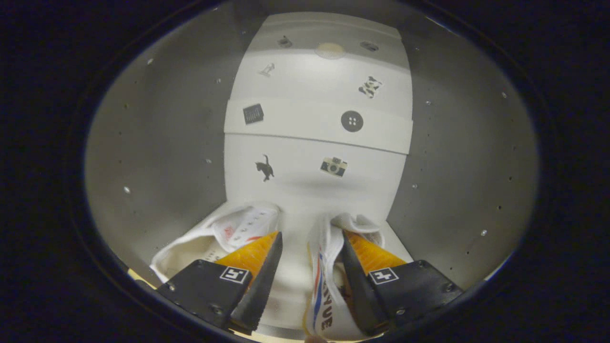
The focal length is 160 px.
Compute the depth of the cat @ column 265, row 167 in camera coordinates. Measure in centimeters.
26.8 cm
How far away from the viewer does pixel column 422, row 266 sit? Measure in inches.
2.4 in
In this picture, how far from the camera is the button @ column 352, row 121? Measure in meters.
0.235 m
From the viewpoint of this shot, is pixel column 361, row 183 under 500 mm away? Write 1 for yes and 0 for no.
1
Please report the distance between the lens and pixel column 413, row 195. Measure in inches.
8.4 in
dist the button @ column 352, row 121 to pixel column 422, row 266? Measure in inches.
9.6 in
